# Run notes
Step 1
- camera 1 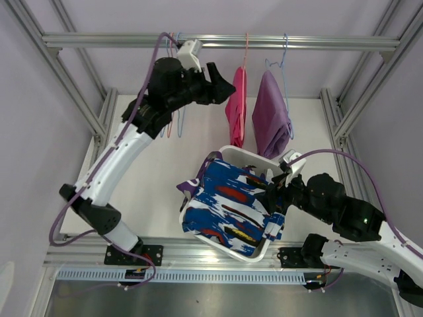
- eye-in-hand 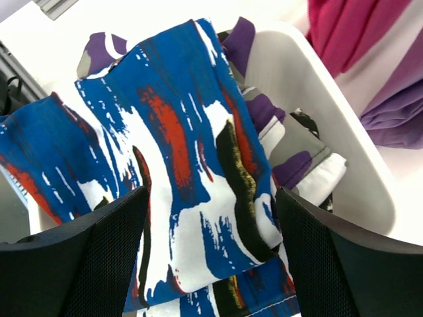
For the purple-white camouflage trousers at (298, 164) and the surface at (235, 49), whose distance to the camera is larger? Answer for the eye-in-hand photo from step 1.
surface at (235, 49)
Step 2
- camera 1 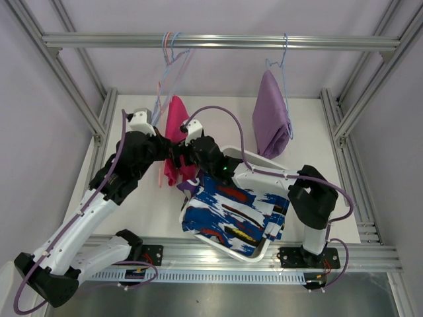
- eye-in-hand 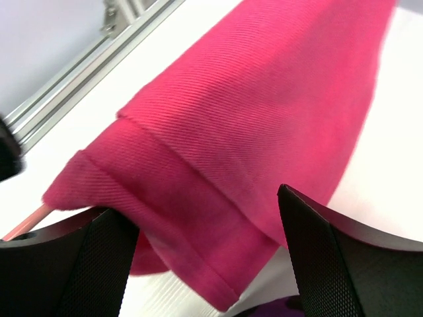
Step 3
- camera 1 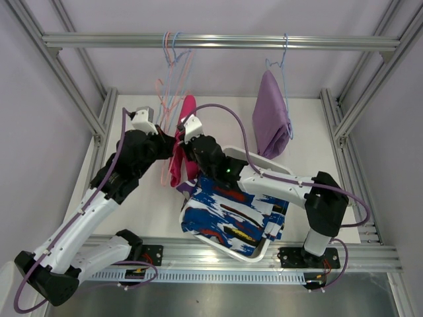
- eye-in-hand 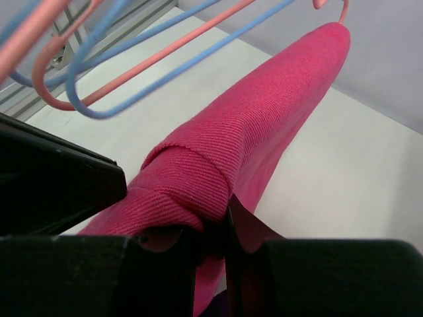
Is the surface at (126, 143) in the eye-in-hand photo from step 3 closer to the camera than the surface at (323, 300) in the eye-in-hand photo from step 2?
No
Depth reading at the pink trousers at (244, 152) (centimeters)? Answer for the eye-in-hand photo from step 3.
11.7
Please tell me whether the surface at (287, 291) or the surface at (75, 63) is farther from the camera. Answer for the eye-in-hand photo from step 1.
surface at (75, 63)
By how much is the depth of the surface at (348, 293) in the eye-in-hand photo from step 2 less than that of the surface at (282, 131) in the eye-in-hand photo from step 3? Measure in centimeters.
7.2
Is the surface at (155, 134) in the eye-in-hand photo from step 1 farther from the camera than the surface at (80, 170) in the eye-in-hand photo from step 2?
Yes
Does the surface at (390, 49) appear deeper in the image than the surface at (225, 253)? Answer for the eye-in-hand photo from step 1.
Yes
